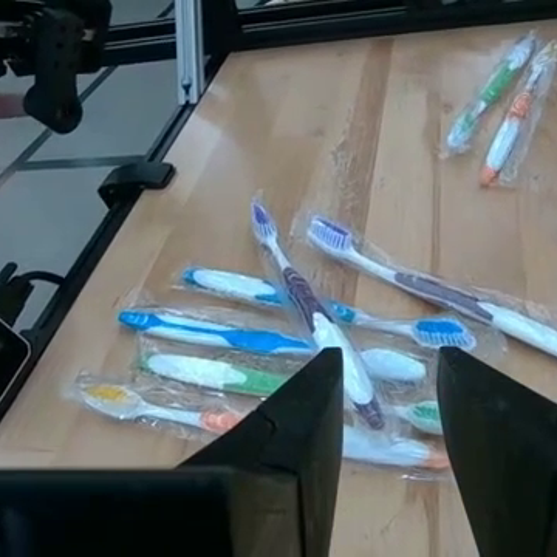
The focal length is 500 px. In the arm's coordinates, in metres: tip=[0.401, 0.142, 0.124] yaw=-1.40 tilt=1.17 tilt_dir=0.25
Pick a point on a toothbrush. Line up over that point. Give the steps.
Toothbrush: at (331, 239)
Where the gripper would land: (429, 551)
Gap right in the image: about -0.036 m
Gap up in the image: about 0.170 m
Image right, in the arm's axes = (cos(yaw), sin(yaw)) = (cos(-1.40), sin(-1.40)) = (0.170, -0.985)
Image up, in the arm's axes = (-sin(yaw), cos(yaw)) = (0.985, 0.170)
Move = gap right * image right + gap up * image up = -0.036 * (0.170, -0.985) + 0.170 * (0.985, 0.170) = (0.161, 0.064) m
Target = tip + move = (0.401, 0.142) + (0.161, 0.064) = (0.562, 0.206) m
Length of the move = sqrt(0.161^2 + 0.064^2) = 0.173 m
Already lined up (within 0.02 m)? 0.173 >= 0.02, so no
